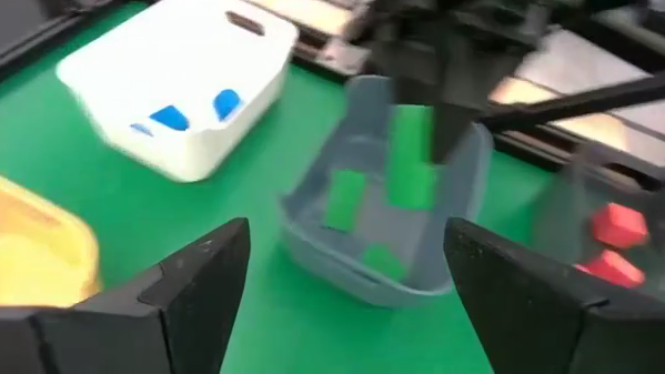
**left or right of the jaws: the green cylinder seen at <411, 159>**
right

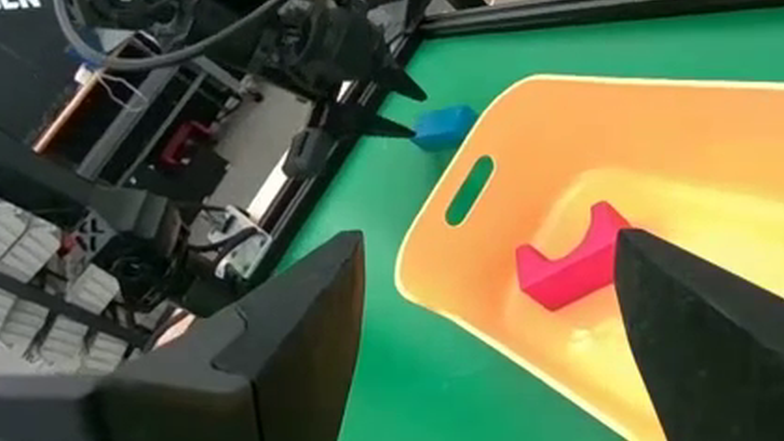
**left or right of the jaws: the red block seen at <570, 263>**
right

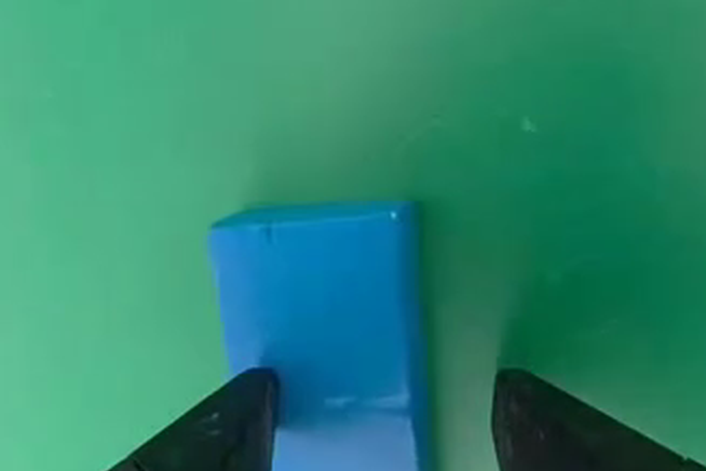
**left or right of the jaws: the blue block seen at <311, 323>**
left

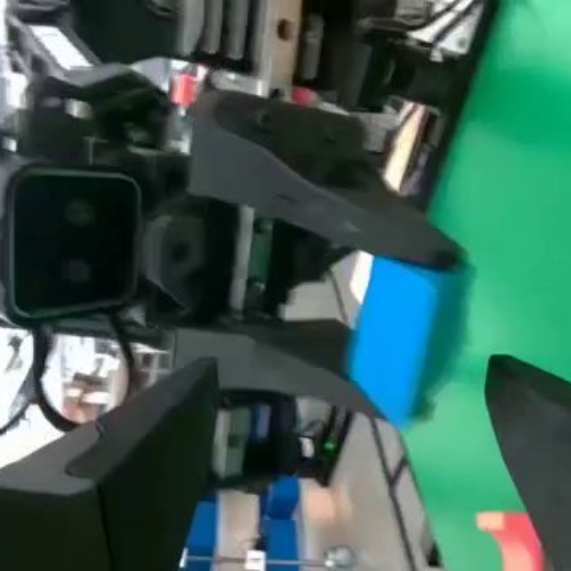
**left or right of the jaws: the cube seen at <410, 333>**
right

